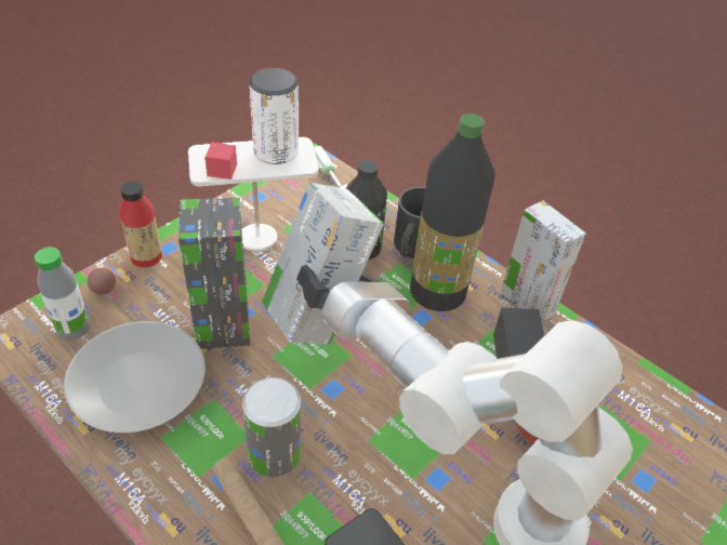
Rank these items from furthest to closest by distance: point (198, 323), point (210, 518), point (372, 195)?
point (372, 195) > point (198, 323) > point (210, 518)

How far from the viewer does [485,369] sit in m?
0.713

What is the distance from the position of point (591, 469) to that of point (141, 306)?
2.195 feet

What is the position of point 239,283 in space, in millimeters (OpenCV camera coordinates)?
(-159, 14, 927)

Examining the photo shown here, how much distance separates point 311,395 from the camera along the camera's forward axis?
0.970 metres

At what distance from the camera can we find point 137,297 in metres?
1.070

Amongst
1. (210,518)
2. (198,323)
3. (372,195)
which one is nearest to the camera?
(210,518)

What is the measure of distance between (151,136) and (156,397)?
2049mm

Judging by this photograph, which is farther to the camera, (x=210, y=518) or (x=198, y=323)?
(x=198, y=323)

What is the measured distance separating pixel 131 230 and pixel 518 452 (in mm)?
626

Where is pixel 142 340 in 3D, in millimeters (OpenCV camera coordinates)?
(-306, 93, 1002)

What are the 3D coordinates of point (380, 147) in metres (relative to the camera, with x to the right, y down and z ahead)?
(0.066, -0.491, 2.840)

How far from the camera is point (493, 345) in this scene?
104.8 cm

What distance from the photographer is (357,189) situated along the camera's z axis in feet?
3.501

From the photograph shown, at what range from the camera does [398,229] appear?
1.145 meters

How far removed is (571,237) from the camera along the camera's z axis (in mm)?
966

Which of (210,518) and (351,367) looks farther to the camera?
(351,367)

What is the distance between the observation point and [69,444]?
898mm

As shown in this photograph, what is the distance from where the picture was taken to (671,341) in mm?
2239

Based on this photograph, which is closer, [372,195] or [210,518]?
[210,518]

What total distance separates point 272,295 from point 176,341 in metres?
0.162

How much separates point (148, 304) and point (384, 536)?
484mm

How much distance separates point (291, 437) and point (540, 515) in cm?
28.8
